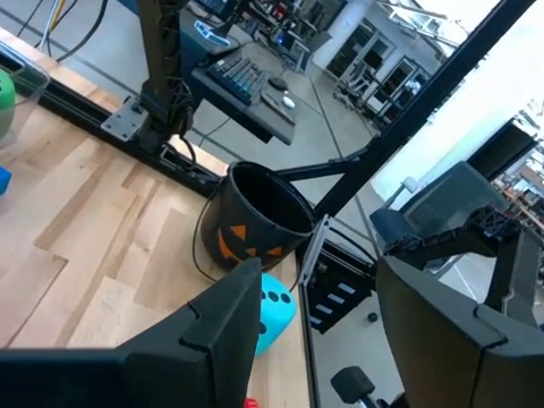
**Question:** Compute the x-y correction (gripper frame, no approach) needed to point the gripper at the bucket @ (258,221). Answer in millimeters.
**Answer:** left by 56, then down by 144

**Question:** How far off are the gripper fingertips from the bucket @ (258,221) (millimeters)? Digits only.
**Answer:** 422

